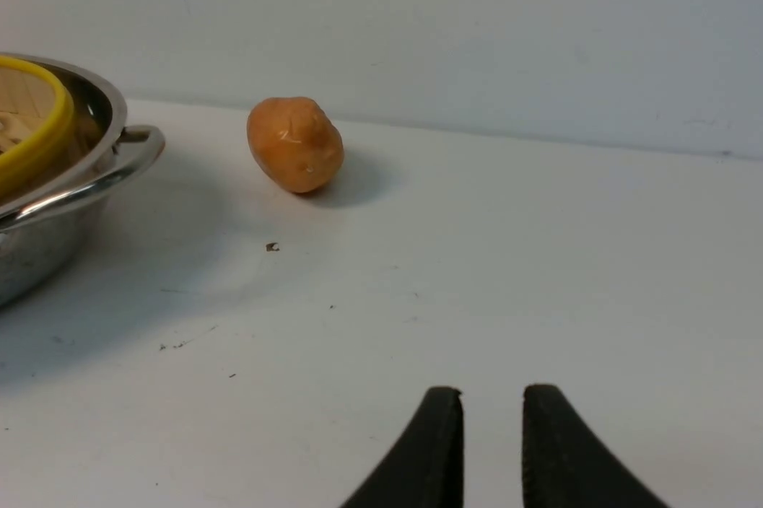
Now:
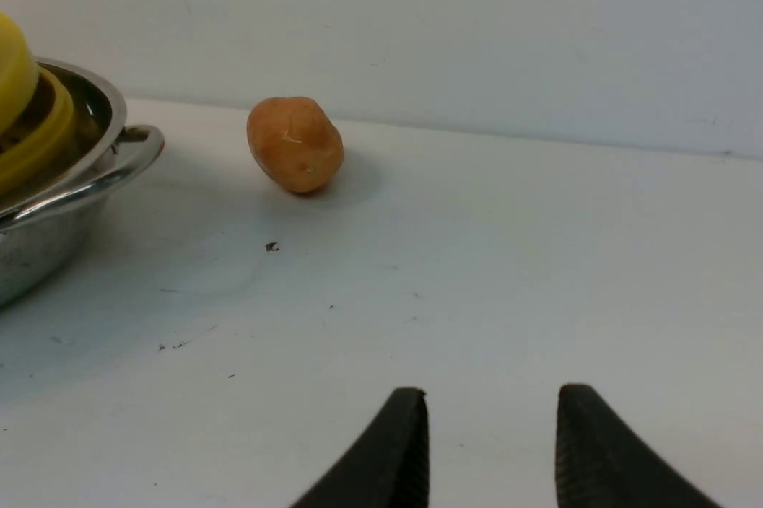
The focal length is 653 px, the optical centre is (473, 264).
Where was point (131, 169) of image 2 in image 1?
[132, 169]
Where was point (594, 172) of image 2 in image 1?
[594, 172]
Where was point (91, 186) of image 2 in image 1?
[92, 186]
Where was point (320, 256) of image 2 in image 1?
[320, 256]
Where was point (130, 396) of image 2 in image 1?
[131, 396]
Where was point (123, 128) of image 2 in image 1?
[123, 129]
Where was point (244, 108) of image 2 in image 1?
[244, 109]
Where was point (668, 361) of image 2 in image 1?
[667, 362]
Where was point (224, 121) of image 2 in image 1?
[226, 121]
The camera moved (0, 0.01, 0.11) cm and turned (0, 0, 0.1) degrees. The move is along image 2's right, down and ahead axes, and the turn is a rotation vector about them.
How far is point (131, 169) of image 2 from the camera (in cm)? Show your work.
Match in image 1: (132, 169)
Lens distortion: small
Corrected for the turn = (132, 169) rotated by (0, 0, -0.1) degrees = (132, 170)
Shift in x = 132 - 131 = 1 px, too small to triangulate
Depth by eye: about 33.2 cm
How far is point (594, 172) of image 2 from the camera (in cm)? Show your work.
Match in image 1: (594, 172)
Lens distortion: small
Corrected for the turn = (594, 172) rotated by (0, 0, -0.1) degrees = (594, 172)
Shift in x = 594 - 594 = 0 px, too small to triangulate
Depth by eye: about 53.1 cm
